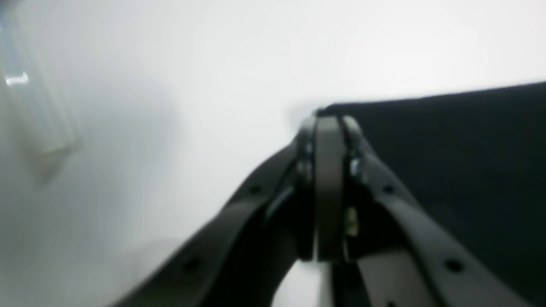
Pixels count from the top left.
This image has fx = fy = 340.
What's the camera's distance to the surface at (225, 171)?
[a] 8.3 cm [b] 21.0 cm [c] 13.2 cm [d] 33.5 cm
[b] 21.0 cm
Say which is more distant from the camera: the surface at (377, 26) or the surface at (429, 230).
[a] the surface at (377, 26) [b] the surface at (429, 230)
[a] the surface at (377, 26)
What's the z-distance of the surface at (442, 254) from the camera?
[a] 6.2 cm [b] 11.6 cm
[a] 6.2 cm
